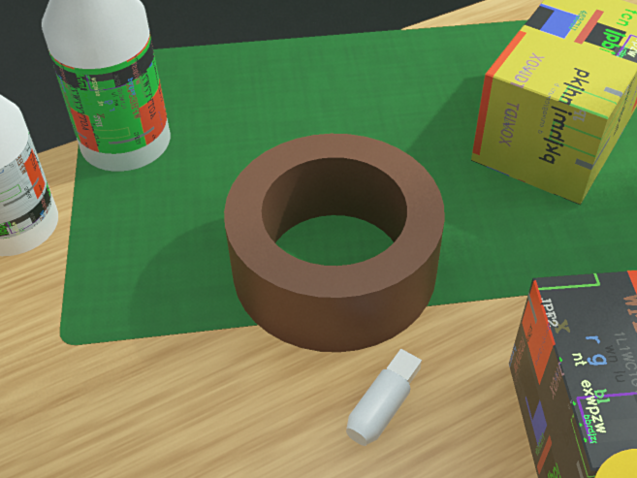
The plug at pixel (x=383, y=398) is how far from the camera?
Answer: The plug at pixel (x=383, y=398) sits about 405 mm away.
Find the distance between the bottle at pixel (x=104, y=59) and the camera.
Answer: Around 464 mm.
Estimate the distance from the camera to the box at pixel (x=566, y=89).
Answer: 465 mm from the camera.
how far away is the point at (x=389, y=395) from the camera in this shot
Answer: 407 mm, roughly.
